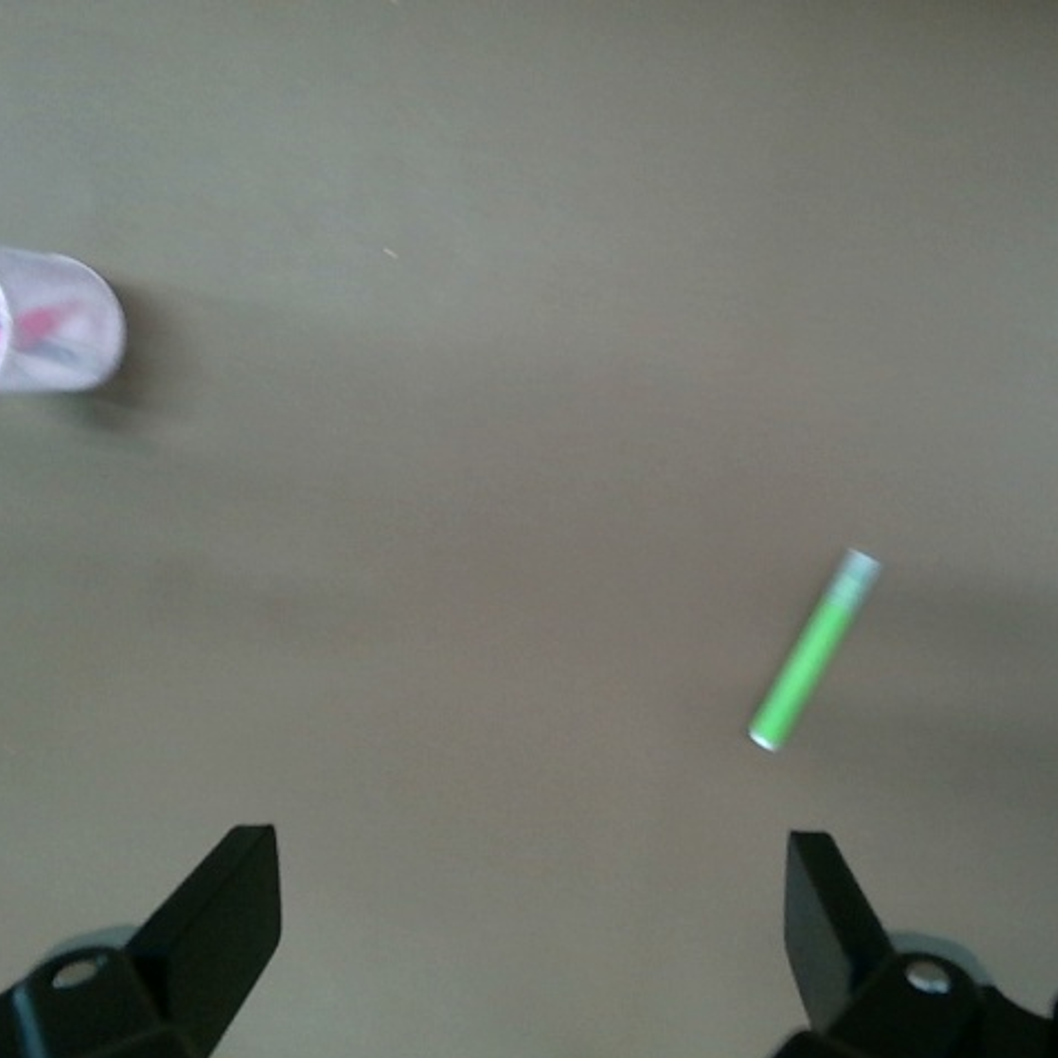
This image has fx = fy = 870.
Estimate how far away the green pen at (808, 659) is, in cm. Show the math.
Real span: about 13.3 cm
Endpoints: (760, 746), (866, 555)
Apparent span = sqrt((866 - 760)^2 + (746 - 555)^2) = 218 px
Depth = focal length * real span / apparent span = 870 * 13.3 / 218 = 53.1 cm
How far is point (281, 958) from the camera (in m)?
0.61
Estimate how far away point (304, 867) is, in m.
0.59
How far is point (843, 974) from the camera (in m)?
0.12
